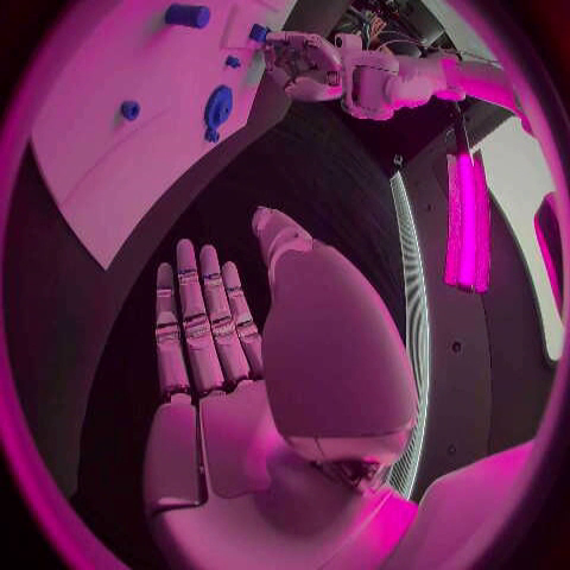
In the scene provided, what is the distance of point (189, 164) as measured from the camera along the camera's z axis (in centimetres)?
22.7

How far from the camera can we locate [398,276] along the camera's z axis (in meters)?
1.213

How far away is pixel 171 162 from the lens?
0.583 ft

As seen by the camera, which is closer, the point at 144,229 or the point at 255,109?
the point at 144,229

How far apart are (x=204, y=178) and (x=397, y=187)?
8.258 ft

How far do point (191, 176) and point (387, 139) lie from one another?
9.041ft

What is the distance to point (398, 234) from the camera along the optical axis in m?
1.475

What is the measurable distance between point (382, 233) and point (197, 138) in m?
1.508

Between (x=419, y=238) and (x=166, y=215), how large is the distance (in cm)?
196.3

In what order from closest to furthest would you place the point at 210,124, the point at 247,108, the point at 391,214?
1. the point at 210,124
2. the point at 247,108
3. the point at 391,214

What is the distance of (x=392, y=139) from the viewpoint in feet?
5.446

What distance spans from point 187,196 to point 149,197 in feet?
0.455

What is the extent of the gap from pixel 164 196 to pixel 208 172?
151 millimetres

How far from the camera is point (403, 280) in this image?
1246mm

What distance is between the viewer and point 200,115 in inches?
6.68

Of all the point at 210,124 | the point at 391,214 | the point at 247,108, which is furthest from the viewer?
the point at 391,214

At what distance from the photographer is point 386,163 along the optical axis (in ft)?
6.243

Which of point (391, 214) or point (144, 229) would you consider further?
point (391, 214)

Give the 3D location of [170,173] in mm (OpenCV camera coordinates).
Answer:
(-171, -138, 192)

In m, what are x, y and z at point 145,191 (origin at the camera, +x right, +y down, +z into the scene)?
(-0.183, -0.101, 0.157)

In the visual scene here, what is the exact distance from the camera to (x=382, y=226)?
1.295m

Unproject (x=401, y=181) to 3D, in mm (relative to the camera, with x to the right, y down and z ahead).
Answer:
(1741, -1197, 1729)
